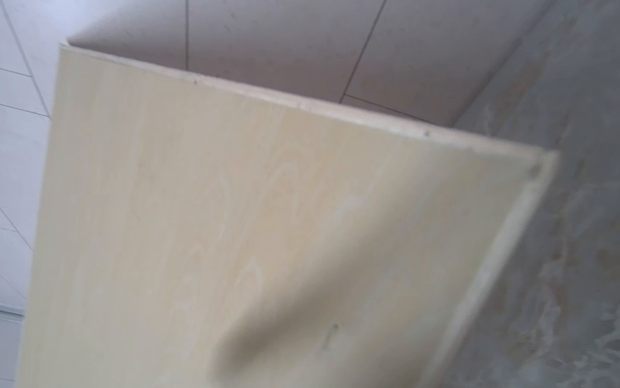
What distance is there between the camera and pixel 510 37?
0.207 meters

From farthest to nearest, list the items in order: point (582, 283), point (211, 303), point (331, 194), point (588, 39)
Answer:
point (588, 39), point (582, 283), point (211, 303), point (331, 194)

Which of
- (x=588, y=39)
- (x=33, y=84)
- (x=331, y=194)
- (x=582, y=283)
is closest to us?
(x=331, y=194)

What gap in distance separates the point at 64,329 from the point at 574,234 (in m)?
0.260

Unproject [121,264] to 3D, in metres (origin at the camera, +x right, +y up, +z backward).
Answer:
(-0.094, -0.032, -0.136)

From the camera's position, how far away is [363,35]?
0.693ft

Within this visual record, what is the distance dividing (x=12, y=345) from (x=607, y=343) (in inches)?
41.19

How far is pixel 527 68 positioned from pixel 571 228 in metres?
0.086

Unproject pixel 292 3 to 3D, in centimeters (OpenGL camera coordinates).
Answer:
(-1.2, 10.7, -20.0)

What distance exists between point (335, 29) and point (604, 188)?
155 mm

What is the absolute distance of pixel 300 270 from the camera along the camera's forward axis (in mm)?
89

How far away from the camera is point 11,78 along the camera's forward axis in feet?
0.788

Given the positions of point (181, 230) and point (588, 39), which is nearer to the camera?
point (181, 230)

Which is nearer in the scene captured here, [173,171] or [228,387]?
[228,387]

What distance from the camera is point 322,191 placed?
0.087 m

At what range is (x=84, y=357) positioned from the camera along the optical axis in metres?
0.146

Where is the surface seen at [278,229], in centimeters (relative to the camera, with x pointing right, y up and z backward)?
(-1.0, -1.1, -9.4)

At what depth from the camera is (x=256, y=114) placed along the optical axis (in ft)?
0.334

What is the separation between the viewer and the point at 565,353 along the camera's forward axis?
4.83 inches

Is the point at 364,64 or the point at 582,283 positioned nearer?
the point at 582,283

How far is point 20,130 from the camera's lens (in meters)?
0.278

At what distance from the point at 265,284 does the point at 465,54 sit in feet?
0.640
